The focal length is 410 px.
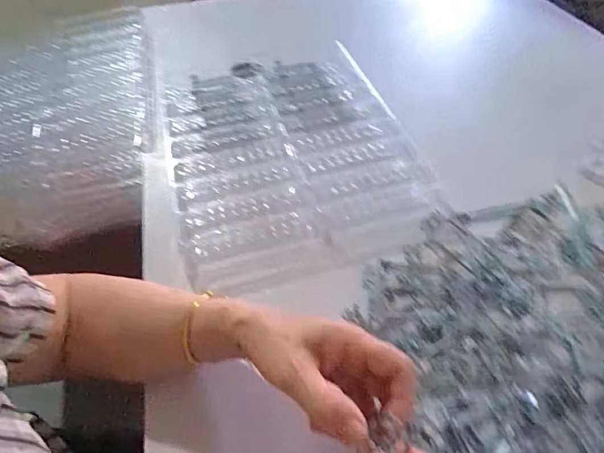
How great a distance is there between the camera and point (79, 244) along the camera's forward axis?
28.83 inches

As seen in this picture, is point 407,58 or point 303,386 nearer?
point 303,386

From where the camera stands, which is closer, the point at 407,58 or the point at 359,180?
the point at 359,180

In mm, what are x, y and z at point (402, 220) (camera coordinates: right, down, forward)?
(123, -7, 509)

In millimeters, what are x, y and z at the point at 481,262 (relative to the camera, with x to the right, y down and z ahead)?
(197, 40, 453)

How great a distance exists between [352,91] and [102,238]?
0.501 metres

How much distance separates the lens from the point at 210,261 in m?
0.493

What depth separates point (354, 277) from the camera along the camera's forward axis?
1.534 ft

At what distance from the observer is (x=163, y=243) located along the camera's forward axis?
50.3cm

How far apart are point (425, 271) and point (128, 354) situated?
312 millimetres

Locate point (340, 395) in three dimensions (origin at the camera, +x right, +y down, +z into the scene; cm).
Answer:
(2.6, 11.4, 27.9)

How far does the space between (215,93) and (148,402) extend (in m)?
0.500

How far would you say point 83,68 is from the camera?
2.561 feet

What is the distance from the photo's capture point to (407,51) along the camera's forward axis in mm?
1063

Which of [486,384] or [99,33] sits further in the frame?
[99,33]

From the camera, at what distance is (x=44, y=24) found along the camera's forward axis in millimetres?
808

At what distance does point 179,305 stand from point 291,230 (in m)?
0.178

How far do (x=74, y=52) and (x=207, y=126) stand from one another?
370mm

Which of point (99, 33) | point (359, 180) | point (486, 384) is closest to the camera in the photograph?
point (486, 384)

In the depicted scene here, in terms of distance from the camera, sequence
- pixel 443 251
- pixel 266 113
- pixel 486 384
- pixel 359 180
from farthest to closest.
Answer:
1. pixel 266 113
2. pixel 359 180
3. pixel 443 251
4. pixel 486 384

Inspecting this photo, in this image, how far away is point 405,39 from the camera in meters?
1.022

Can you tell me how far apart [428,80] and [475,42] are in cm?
16.4

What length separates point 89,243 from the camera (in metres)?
0.735
